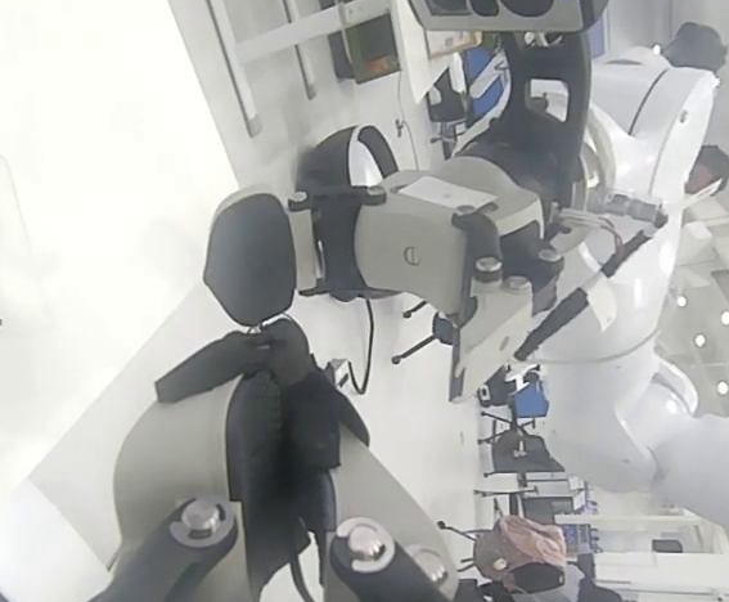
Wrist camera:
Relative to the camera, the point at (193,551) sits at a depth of 82 millimetres.
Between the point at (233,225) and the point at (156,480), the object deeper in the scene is the point at (233,225).
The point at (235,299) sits 247 millimetres from the camera.
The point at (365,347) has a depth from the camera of 3044 millimetres.
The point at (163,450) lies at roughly 106 millimetres from the camera.
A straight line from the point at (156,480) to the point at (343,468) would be 37 millimetres long.
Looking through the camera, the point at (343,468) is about 103 millimetres away.
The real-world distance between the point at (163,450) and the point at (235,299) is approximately 145 millimetres.
